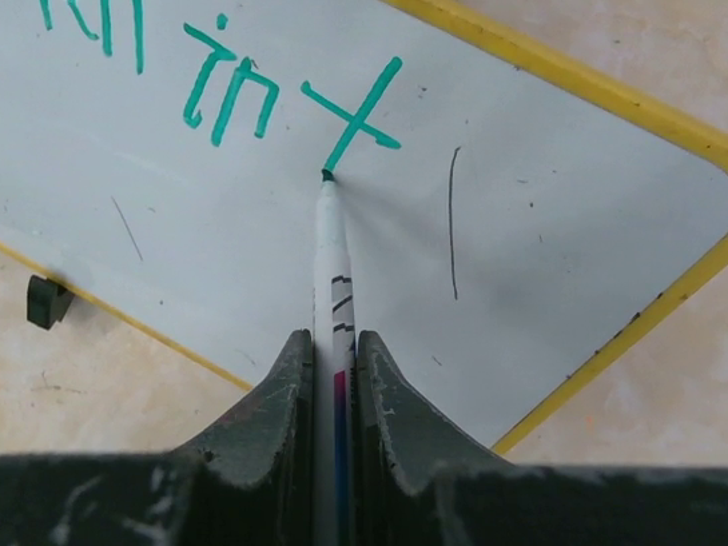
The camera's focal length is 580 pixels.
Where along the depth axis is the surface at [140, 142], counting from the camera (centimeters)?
About 20.1 centimeters.
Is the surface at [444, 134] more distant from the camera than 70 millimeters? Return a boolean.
True
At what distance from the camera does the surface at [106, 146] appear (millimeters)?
About 210 millimeters.
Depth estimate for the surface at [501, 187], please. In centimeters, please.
About 15.5 centimeters.
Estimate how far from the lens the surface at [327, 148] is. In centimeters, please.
About 17.0 centimeters.
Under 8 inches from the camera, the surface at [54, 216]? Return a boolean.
False
